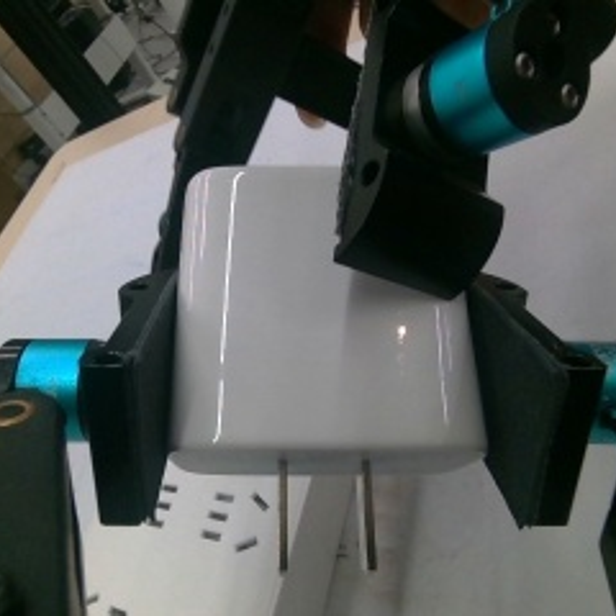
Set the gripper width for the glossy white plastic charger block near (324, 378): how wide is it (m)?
0.05 m
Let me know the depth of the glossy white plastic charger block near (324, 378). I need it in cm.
9 cm
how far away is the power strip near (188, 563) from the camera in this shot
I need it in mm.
178 mm
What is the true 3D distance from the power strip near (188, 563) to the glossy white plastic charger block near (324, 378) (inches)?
5 in
